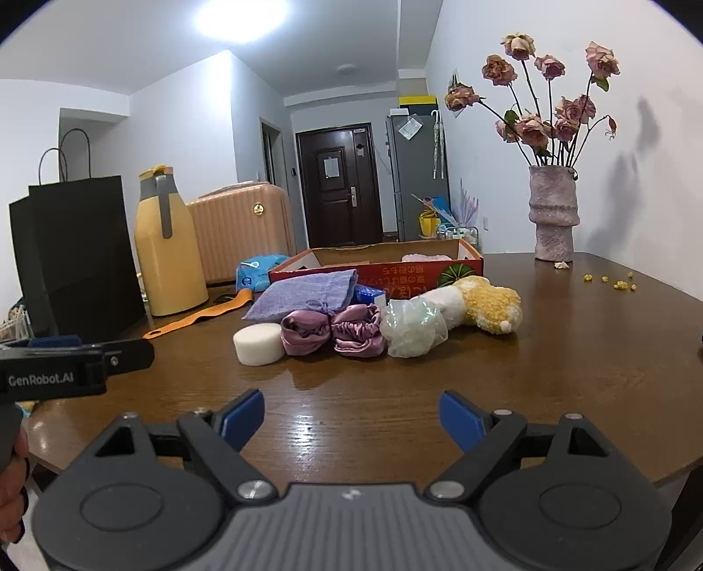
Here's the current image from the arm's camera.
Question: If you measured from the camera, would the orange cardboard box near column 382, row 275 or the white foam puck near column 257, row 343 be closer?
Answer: the white foam puck

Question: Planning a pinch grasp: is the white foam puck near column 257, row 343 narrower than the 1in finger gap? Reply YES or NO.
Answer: NO

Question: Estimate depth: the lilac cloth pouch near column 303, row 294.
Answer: about 39.5cm

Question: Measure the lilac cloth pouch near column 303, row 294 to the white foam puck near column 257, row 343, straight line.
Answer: about 8.5cm

